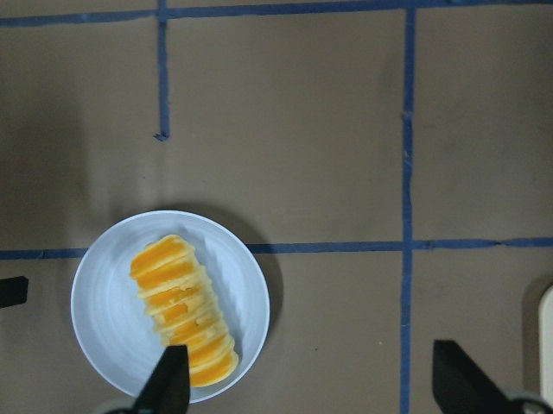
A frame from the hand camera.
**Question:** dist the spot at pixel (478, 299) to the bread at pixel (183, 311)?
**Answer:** approximately 29.7 cm

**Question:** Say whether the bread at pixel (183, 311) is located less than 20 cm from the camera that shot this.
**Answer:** nope

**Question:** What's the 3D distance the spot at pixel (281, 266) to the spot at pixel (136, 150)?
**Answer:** approximately 19.1 cm

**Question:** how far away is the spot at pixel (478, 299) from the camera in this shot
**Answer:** approximately 41.3 cm

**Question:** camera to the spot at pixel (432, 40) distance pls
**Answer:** approximately 39.0 cm

